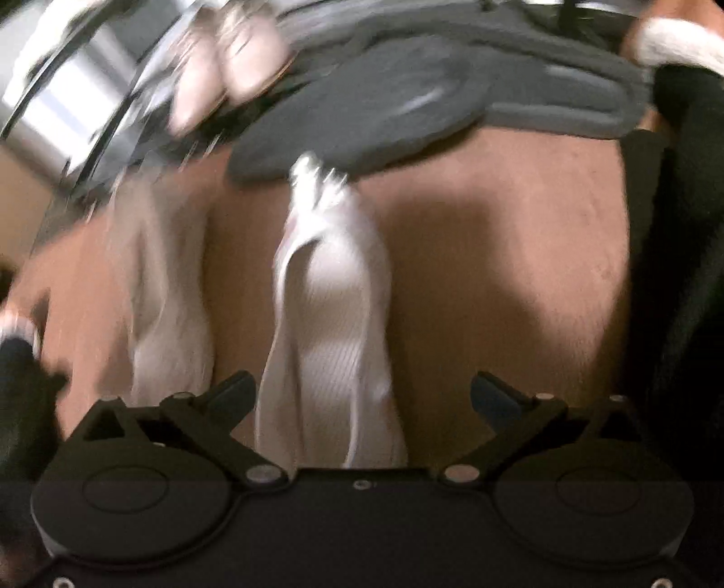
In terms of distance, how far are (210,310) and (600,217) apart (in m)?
0.345

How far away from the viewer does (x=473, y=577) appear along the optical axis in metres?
0.033

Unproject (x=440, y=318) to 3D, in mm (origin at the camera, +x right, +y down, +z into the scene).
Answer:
(52, 14, 227)

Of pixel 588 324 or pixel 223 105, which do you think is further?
pixel 223 105

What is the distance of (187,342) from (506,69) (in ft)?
1.133

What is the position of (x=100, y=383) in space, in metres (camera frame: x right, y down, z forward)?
(-0.309, 0.101, 0.295)

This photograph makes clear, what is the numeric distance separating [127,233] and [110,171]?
0.795 feet

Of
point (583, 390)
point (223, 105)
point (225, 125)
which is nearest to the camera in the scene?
point (583, 390)

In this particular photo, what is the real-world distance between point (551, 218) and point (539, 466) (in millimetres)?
229

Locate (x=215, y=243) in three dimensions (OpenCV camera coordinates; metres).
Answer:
(-0.148, -0.054, 0.309)

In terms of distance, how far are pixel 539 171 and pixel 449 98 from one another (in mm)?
111

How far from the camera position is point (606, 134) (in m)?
0.234

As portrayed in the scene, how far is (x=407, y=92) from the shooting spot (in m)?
0.205

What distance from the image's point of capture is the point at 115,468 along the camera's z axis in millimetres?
46

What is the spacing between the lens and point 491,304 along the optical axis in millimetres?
221

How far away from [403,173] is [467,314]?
0.137 m

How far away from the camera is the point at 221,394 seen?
9.9 centimetres

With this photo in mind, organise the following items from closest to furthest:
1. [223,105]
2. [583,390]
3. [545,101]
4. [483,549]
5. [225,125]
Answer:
[483,549] < [583,390] < [545,101] < [223,105] < [225,125]

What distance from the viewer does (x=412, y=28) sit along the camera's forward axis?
8.31 inches

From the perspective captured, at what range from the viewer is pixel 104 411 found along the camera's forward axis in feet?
0.224

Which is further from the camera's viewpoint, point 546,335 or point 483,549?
point 546,335

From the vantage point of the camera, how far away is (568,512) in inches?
1.59

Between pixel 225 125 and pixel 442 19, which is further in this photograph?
pixel 225 125
